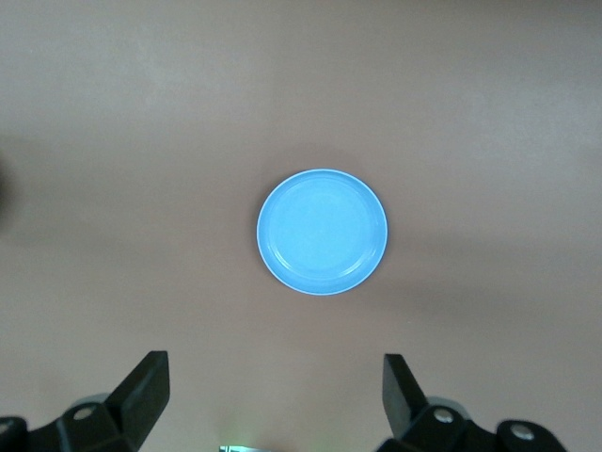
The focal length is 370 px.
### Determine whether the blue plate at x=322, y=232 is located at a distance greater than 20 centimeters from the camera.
yes

